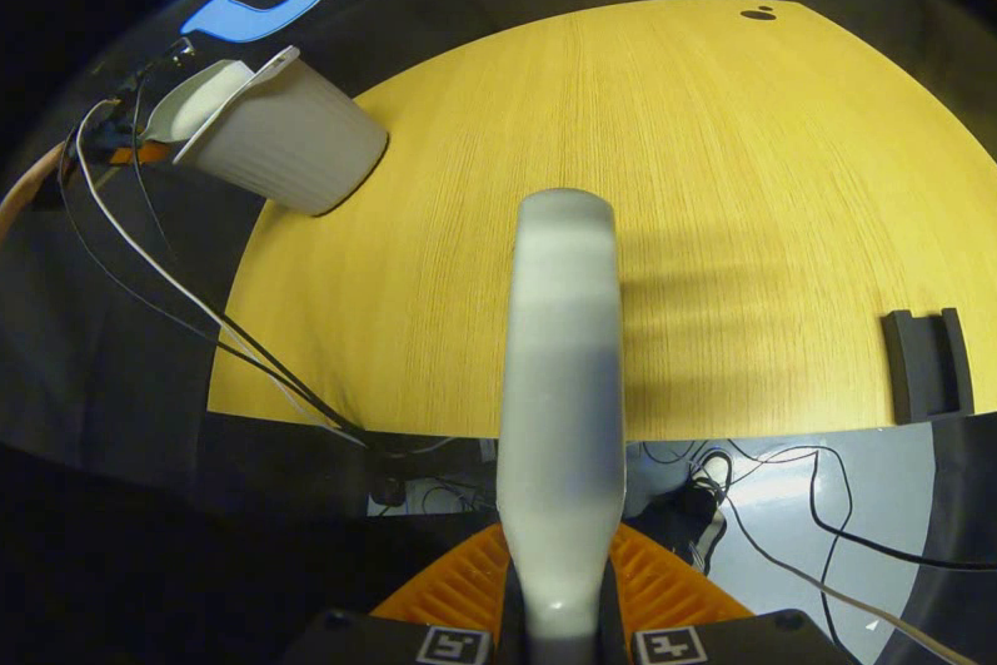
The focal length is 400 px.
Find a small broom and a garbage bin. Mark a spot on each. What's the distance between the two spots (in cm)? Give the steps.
Small broom: pixel (559, 387), depth: about 9.9 cm
Garbage bin: pixel (284, 143), depth: about 31.3 cm
Offset across the image: about 43.1 cm
Depth offset = 31.3 - 9.9 = 21.4 cm
Straight-line distance = sqrt(offset across the image^2 + depth offset^2) = sqrt(43.1^2 + 21.4^2) = 48.1 cm
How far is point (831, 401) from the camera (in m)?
0.19
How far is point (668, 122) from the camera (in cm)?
26.9
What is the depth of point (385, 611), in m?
0.08
